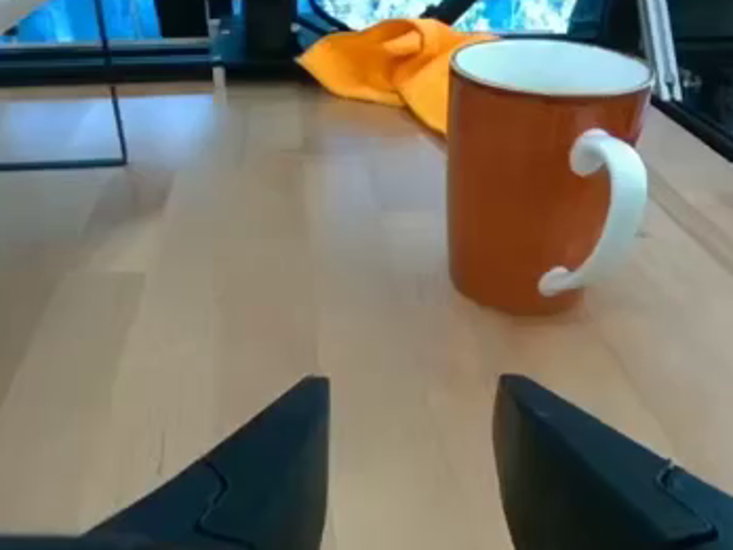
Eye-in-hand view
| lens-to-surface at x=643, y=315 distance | 35.7 cm. |
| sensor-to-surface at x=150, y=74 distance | 69.1 cm. |
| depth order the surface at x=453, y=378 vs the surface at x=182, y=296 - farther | The surface at x=182, y=296. |
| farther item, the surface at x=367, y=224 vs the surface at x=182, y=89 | The surface at x=182, y=89. |
